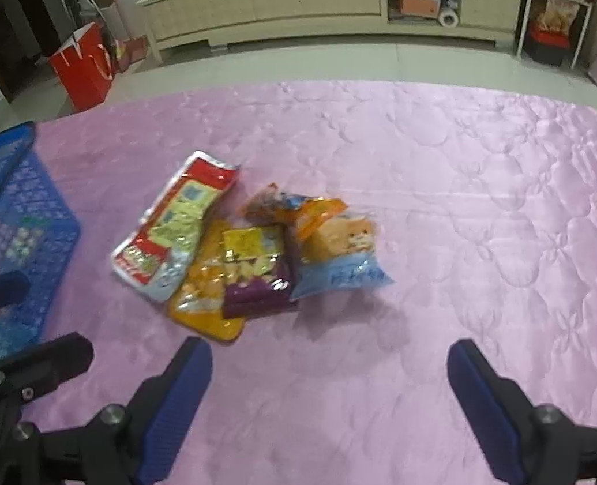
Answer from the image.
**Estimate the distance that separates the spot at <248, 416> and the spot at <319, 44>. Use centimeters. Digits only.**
150.0

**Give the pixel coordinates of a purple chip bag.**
<256, 273>

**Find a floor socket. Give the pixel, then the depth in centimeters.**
no floor socket in view

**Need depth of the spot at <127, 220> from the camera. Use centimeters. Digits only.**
31.9

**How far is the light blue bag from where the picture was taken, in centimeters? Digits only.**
22.6

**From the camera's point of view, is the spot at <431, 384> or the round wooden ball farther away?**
no round wooden ball visible

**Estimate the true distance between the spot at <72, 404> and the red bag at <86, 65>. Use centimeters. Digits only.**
163.2

